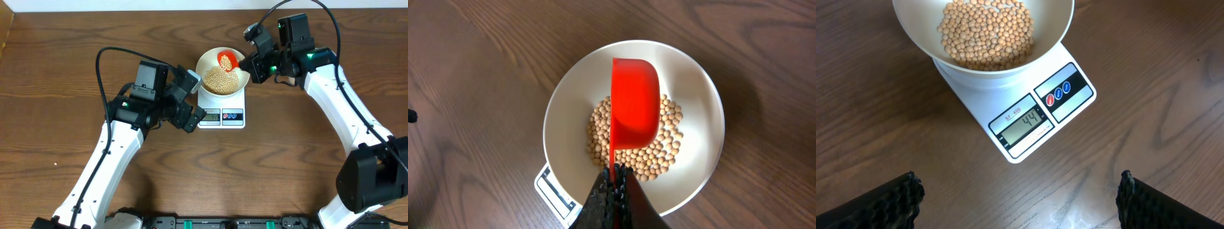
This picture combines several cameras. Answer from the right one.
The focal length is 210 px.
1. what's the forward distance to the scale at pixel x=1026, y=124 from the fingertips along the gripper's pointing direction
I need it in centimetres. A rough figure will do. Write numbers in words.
Sixteen centimetres.
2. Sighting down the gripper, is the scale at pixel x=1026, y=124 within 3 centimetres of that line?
No.
